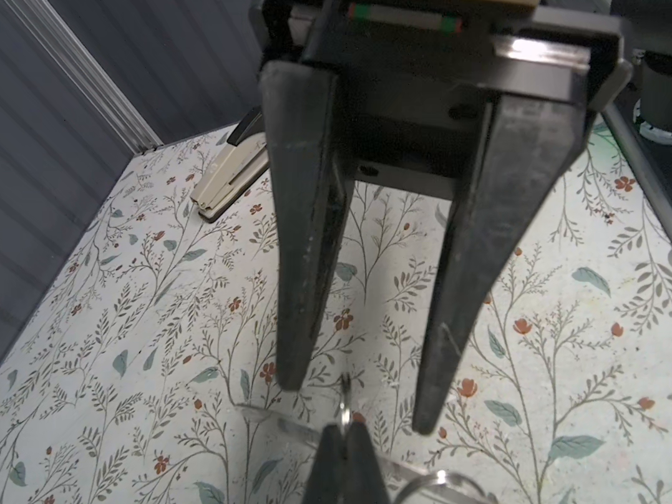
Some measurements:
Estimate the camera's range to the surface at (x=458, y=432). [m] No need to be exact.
0.28 m
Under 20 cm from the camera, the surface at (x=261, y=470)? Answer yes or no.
no
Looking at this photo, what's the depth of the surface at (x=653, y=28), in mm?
259 mm
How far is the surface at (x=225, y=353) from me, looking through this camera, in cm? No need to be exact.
40 cm
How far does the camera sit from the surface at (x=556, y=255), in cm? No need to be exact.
32 cm
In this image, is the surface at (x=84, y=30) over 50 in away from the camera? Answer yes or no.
no
